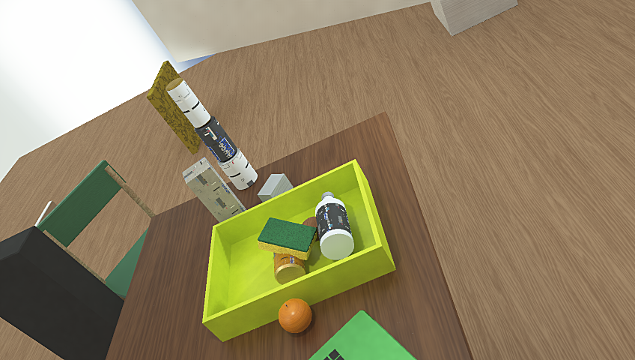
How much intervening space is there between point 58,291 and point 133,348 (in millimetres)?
788

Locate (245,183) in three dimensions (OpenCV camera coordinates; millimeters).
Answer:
(-211, 10, 1414)

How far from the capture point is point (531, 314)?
1657mm

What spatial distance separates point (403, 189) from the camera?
1.112 metres

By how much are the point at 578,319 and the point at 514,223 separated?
479mm

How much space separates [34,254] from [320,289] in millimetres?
1226

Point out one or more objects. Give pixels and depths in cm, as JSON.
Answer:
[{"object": "sponge", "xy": [287, 238], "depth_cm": 103.6}, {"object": "box", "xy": [213, 190], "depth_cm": 119.7}, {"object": "can", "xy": [239, 171], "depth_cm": 138.9}]

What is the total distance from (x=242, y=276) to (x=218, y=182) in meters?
0.236

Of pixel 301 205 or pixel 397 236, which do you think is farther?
pixel 301 205

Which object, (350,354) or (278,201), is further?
(278,201)

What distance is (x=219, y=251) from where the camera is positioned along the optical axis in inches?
46.25

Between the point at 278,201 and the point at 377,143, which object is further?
the point at 377,143

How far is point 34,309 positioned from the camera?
1802 mm

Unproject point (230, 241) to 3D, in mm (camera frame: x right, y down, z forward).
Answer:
(-226, 160, 1251)

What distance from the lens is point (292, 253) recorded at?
1.025m

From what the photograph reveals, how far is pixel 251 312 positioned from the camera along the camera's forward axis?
980mm

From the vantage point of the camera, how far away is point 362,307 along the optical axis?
0.922m

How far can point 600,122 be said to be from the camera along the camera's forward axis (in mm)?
2139
